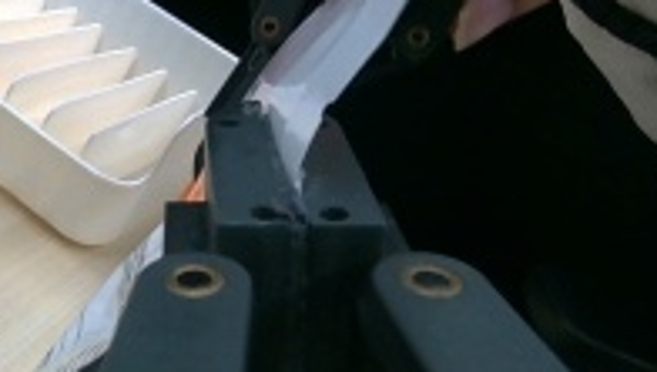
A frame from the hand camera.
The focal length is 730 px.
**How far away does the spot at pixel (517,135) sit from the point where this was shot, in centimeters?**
99 cm

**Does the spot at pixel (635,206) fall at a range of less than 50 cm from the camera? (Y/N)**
N

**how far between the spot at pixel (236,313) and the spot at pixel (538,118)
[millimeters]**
953 mm

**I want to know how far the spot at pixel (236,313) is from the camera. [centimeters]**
7 cm

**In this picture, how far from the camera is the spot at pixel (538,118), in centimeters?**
98 cm

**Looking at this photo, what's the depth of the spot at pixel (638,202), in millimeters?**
958 mm

